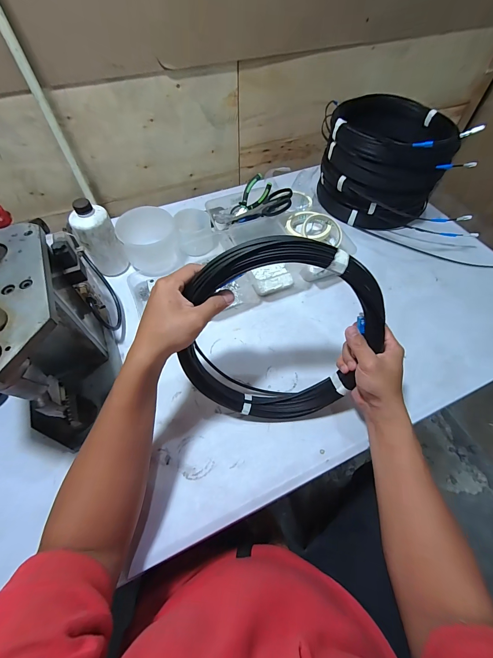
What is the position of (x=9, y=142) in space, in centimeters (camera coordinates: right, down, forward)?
(-54.0, -42.4, 63.5)

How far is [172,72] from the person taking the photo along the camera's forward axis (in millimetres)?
661

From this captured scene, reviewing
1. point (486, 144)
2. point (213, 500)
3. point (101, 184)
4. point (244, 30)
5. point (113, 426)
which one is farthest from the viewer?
point (486, 144)

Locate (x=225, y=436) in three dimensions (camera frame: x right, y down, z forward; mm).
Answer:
(-35, 174, 454)

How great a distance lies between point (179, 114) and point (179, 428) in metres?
0.79

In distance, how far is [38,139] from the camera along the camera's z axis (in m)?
0.66

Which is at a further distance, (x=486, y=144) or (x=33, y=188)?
(x=486, y=144)

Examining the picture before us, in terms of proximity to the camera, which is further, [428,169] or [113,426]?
[428,169]

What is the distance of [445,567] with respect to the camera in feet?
0.98

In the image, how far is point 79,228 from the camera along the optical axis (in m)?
0.52

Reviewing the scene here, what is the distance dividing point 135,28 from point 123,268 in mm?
501

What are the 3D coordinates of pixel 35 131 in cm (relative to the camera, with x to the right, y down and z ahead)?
(-49.0, -45.8, 64.9)

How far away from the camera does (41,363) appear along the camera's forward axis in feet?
1.46

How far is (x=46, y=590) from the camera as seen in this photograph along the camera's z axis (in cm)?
23.5

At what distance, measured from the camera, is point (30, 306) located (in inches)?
12.67

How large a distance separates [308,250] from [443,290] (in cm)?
46.8

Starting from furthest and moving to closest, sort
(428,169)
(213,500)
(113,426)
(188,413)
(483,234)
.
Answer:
(483,234), (428,169), (188,413), (213,500), (113,426)

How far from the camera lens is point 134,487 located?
1.055ft

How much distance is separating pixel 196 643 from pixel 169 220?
65.4 cm

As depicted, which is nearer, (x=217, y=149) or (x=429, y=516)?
(x=429, y=516)

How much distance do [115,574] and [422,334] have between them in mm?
617

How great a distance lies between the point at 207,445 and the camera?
0.45 meters

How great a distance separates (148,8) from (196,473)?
900 millimetres
